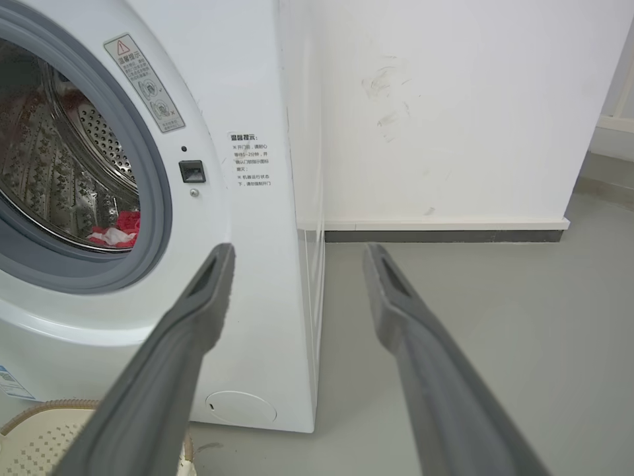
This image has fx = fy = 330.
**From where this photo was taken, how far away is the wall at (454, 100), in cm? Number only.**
78.4

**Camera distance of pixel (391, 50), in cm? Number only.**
73.7

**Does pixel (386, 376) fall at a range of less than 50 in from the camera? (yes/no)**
yes

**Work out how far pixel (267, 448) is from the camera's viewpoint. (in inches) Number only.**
21.3

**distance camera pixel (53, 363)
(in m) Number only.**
0.487

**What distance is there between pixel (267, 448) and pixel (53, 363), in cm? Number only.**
38.0

